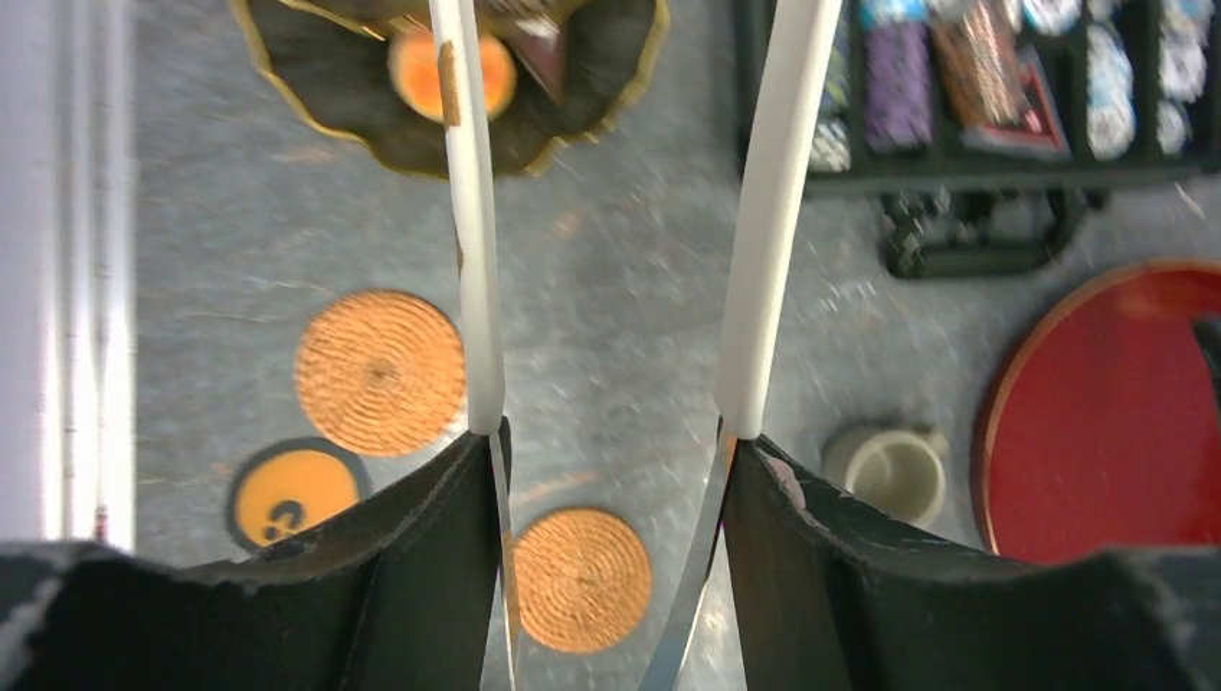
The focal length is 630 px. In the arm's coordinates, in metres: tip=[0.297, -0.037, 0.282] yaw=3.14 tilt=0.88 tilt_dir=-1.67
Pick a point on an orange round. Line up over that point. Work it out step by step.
Orange round: at (379, 351)
Where the gripper would land: (568, 372)
Error right in the picture ≈ -0.121 m
Error up in the picture ≈ 0.016 m
Picture right, in the arm's axes = (cos(yaw), sin(yaw)) = (cos(3.14), sin(3.14)) = (-1.000, 0.002)
Picture up, in the arm's axes = (-sin(yaw), cos(yaw)) = (-0.002, -1.000)
Move = error right * picture right + error up * picture up = -0.121 * (-1.000, 0.002) + 0.016 * (-0.002, -1.000) = (0.121, -0.016) m
New position = tip + move = (0.297, -0.037) + (0.121, -0.016) = (0.418, -0.053) m
Distance to move = sqrt(0.121^2 + (-0.016)^2) = 0.122 m
Lined up before the move (within 0.02 m)? 0.122 >= 0.02, so no
